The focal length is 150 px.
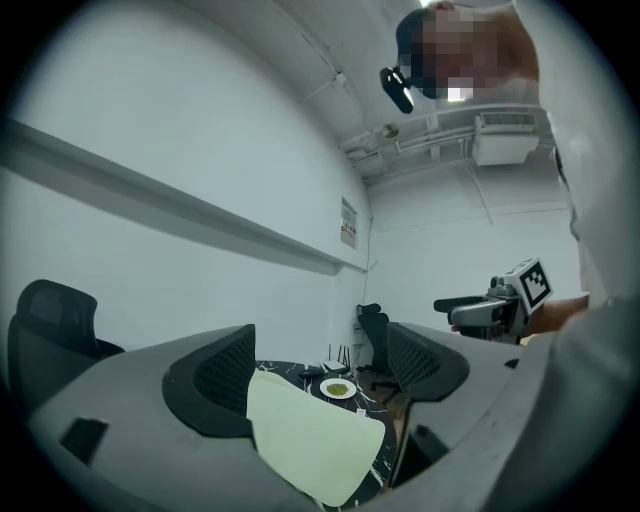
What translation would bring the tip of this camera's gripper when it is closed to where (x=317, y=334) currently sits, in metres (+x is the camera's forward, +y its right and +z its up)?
(1.227, -0.048, -0.709)

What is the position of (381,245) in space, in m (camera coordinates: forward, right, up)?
(2.254, 0.929, 0.141)

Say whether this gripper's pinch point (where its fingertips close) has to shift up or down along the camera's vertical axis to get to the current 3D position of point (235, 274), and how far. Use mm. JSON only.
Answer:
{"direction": "down", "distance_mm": 61}

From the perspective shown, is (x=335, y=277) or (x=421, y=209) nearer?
(x=335, y=277)

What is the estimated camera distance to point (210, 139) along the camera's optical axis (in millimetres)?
563

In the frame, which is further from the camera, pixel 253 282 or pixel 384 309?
pixel 384 309

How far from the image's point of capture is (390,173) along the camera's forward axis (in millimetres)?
2412

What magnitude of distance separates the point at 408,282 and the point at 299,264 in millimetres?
1545

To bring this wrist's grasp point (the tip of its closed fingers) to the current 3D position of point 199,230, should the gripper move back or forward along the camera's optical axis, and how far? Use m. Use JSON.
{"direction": "forward", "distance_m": 0.535}

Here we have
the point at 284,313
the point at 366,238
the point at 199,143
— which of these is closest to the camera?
the point at 199,143

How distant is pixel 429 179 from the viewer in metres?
2.065

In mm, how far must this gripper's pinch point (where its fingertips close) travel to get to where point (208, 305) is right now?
823

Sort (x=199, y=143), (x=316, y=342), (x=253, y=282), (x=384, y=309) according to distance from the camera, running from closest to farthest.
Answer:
(x=199, y=143) < (x=253, y=282) < (x=316, y=342) < (x=384, y=309)

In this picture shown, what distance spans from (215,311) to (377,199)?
8.998ft

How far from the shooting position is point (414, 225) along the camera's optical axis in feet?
6.699

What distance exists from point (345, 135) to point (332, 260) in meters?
1.775

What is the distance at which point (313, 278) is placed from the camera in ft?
4.494

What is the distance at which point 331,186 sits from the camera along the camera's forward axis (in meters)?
1.554

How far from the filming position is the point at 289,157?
1.044 meters

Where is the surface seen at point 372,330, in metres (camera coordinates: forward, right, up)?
(1.590, 0.587, -0.881)

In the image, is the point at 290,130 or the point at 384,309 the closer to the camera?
the point at 290,130

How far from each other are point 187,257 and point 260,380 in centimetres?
67.1

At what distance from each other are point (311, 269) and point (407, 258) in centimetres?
145.7

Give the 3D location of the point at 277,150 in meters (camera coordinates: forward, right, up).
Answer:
(0.946, -0.321, 0.756)

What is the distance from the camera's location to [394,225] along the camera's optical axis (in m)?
2.222

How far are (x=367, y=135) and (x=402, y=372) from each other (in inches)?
94.68

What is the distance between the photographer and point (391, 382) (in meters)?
1.297
